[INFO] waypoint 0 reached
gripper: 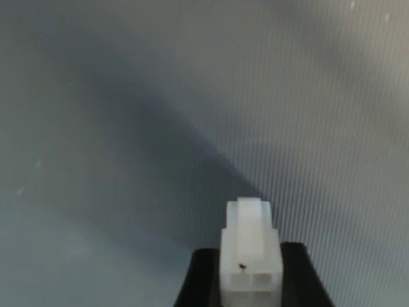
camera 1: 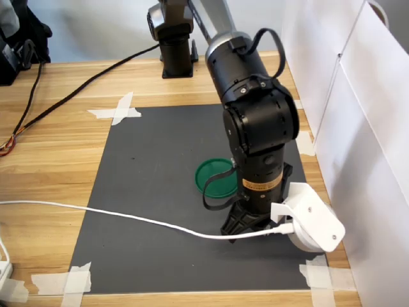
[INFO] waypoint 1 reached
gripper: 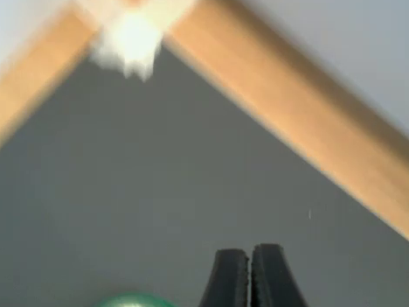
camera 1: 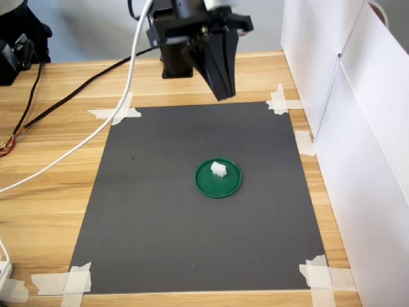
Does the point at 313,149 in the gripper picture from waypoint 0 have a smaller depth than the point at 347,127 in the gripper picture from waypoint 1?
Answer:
yes
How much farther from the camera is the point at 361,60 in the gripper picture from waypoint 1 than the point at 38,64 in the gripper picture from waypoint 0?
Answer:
310 millimetres
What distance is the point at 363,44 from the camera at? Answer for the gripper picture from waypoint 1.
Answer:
405 millimetres
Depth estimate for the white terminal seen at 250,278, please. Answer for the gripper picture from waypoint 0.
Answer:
98 millimetres
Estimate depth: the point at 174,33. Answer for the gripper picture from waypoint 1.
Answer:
428 millimetres
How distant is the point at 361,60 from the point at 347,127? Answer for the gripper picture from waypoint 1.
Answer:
57 millimetres
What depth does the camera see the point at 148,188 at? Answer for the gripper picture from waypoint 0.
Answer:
121 millimetres
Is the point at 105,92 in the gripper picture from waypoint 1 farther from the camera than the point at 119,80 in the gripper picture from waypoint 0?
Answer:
yes
